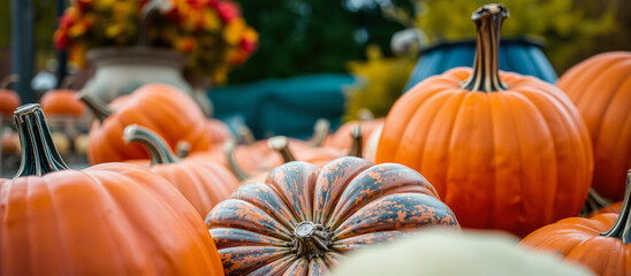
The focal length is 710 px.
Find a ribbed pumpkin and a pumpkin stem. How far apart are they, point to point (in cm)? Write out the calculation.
Ribbed pumpkin: pixel (492, 140), depth ~ 100.7 cm
Pumpkin stem: pixel (487, 50), depth ~ 105.2 cm
Gap in the image plane ~ 13.5 cm
Depth gap = 105.2 - 100.7 = 4.5 cm
Straight-line distance = sqrt(gap in the image plane**2 + depth gap**2) = sqrt(13.5**2 + 4.5**2) = 14.2 cm
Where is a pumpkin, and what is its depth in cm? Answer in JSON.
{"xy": [146, 114], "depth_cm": 149.6}
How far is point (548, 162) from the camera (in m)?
1.00
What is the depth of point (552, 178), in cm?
100.5
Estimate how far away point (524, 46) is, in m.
1.46
